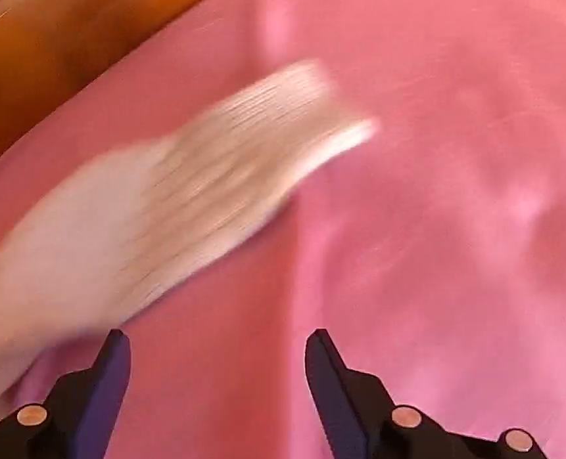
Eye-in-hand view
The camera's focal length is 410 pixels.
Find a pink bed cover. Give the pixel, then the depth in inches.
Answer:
<510, 195>, 7.0 in
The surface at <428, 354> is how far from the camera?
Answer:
5.9 in
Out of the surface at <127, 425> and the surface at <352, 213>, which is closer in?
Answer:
the surface at <127, 425>
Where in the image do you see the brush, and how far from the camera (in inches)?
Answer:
No brush in view, so I can't say.
